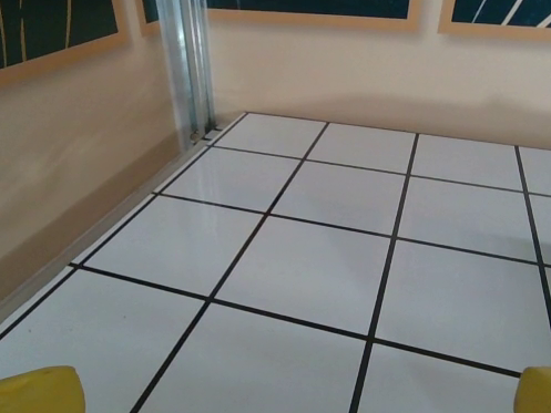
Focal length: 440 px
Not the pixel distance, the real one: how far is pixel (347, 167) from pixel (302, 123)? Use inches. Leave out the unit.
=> 4
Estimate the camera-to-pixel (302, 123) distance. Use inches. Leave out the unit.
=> 20
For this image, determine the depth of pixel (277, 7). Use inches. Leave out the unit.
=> 19
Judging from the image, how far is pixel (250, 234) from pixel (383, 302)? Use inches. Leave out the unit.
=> 4
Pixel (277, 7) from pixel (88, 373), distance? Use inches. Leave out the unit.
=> 16
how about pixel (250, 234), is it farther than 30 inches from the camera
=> Nope
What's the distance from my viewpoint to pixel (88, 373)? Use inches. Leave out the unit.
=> 9
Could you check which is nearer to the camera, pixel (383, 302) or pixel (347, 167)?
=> pixel (383, 302)
